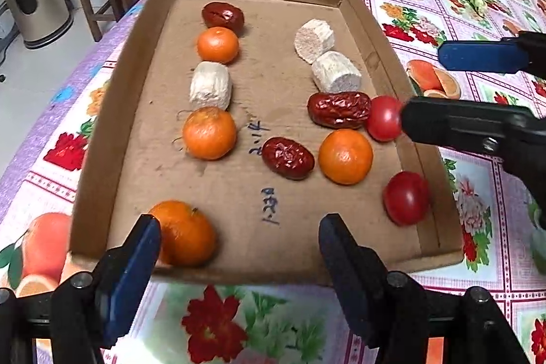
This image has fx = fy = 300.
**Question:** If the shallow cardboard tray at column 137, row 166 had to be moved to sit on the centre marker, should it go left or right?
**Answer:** Right

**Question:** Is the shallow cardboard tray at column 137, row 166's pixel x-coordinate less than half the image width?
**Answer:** Yes

